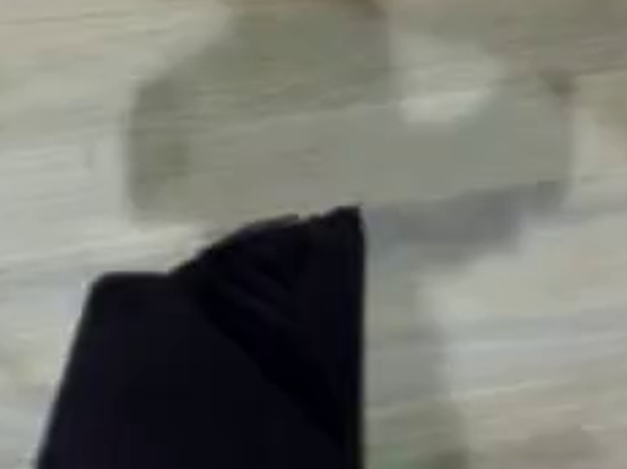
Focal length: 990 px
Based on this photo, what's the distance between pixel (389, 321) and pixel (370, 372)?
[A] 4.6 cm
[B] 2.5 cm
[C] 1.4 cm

B

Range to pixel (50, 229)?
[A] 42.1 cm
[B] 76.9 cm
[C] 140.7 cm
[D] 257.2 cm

A

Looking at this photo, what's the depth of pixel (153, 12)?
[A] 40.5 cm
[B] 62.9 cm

A

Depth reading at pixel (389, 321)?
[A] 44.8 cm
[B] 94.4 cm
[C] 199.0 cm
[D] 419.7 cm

A

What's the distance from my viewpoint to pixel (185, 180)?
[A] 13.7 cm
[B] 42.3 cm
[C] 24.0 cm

B

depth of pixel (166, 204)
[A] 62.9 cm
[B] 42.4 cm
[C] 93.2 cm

B

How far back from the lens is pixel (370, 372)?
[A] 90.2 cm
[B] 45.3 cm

B

